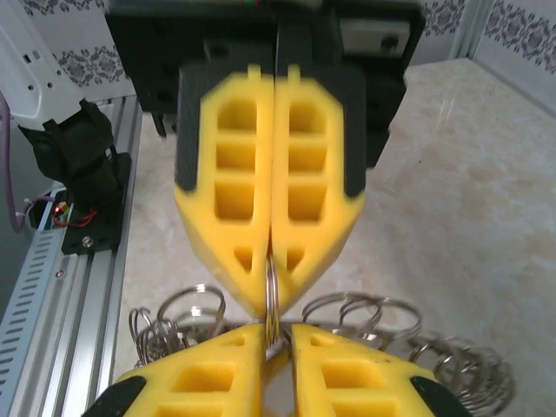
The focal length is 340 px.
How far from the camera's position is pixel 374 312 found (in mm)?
359

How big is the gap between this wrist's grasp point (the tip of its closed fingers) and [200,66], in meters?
0.079

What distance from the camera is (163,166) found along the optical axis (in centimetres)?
54.8

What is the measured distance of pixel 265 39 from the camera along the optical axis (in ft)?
0.359

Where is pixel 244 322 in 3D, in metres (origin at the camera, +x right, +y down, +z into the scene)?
(-0.036, 0.117, 0.360)

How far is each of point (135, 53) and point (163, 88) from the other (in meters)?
0.015

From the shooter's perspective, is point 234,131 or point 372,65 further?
point 372,65

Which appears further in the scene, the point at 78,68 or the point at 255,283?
the point at 78,68

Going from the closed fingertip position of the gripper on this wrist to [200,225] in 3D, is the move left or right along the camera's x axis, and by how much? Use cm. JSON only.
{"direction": "left", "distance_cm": 2.0}

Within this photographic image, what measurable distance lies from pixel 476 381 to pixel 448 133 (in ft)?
1.346

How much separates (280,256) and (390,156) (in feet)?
1.606

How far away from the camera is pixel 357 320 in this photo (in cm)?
35.6

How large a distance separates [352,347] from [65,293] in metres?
0.423

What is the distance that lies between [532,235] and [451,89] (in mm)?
367

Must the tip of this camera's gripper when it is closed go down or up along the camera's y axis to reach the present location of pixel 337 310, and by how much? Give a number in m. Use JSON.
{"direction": "down", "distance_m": 0.070}

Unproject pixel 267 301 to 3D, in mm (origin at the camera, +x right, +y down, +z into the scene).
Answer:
(-3, 22, 84)

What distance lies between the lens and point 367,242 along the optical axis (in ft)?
1.386

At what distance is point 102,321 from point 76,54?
53.3cm

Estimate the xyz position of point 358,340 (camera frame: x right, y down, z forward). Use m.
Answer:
(0.078, 0.126, 0.333)

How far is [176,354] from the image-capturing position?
7.3 cm

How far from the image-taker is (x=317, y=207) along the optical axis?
96 mm

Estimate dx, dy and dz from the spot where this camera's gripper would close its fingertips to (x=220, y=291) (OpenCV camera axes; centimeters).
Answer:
(-6.5, 5.3, 28.8)

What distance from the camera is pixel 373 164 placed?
0.155 meters

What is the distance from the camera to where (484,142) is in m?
0.544

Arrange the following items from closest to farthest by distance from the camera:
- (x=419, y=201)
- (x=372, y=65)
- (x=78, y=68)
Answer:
(x=372, y=65), (x=419, y=201), (x=78, y=68)

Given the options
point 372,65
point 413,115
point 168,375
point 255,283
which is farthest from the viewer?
point 413,115

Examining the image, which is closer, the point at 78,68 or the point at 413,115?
the point at 413,115
